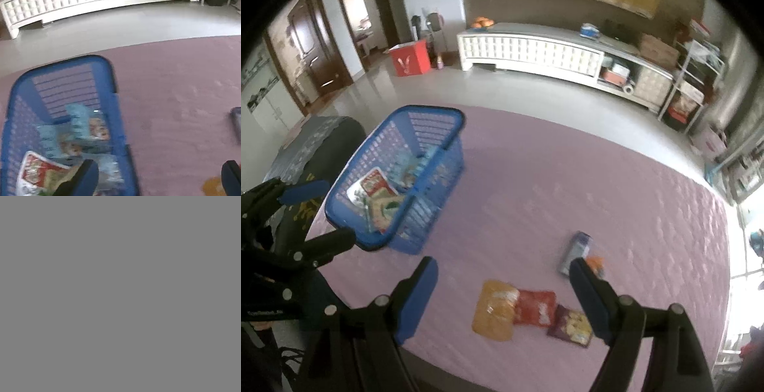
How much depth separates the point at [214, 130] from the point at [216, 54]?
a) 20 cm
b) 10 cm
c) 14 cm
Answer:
c) 14 cm
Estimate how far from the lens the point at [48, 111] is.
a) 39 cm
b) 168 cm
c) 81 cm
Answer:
a) 39 cm
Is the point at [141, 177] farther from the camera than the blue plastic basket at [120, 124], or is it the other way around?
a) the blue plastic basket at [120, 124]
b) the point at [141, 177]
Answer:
b) the point at [141, 177]
